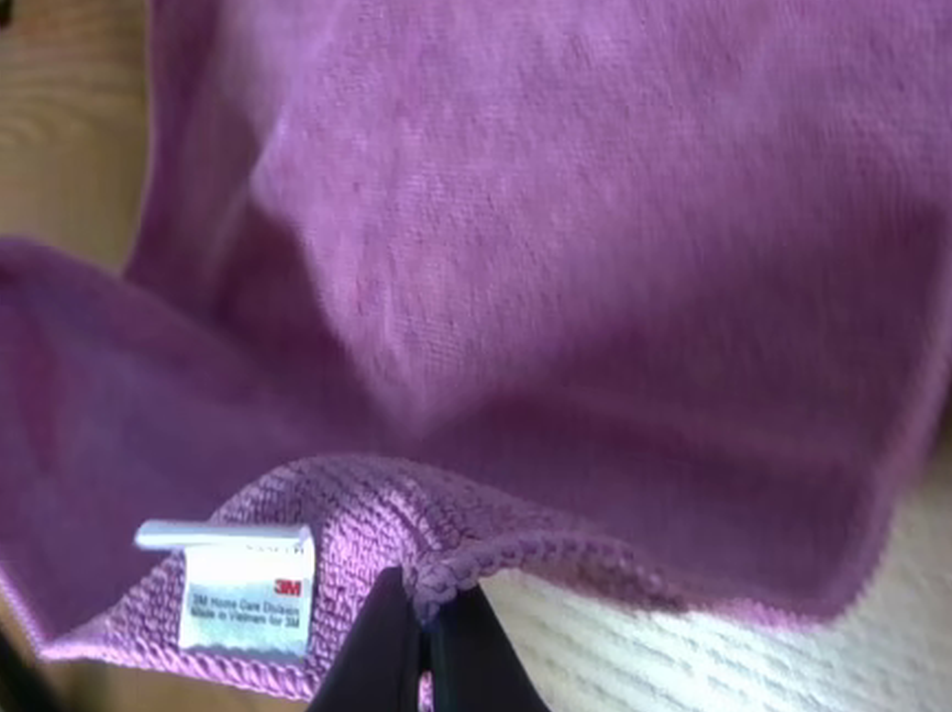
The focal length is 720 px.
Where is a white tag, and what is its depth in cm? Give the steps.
Position in the image: (249, 561)
Endpoints: (222, 654), (226, 527)
Size in pixels = √((226 − 222)² + (654 − 527)²) = 127 px
Actual size ≈ 2.1 cm
Depth = focal length × actual size ÷ size in pixels = 720 × 2.1 ÷ 127 = 11.9 cm
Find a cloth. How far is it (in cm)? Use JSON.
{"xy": [533, 317], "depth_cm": 18.5}
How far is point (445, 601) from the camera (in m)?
0.080
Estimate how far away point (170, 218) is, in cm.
30.3
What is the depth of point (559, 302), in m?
0.178
